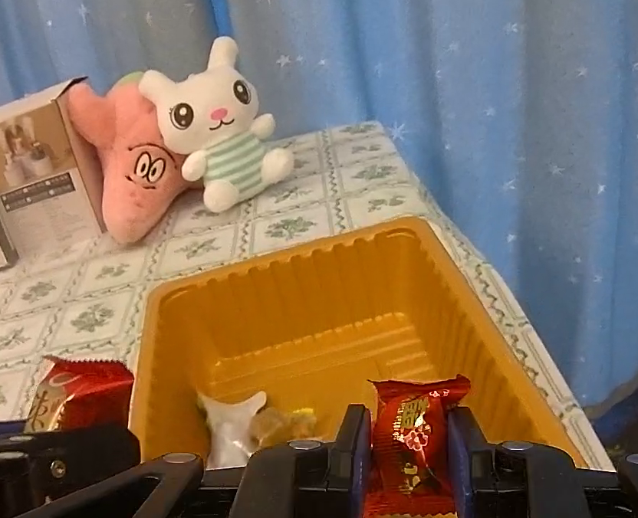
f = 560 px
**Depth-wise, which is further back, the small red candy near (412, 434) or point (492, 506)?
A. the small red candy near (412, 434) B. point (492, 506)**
A. the small red candy near (412, 434)

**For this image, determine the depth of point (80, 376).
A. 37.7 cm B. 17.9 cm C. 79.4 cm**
B. 17.9 cm

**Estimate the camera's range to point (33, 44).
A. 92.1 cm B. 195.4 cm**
A. 92.1 cm

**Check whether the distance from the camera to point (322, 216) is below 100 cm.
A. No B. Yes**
B. Yes

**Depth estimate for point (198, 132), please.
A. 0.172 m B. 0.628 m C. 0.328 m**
B. 0.628 m

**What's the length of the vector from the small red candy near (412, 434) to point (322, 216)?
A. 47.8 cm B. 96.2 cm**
A. 47.8 cm

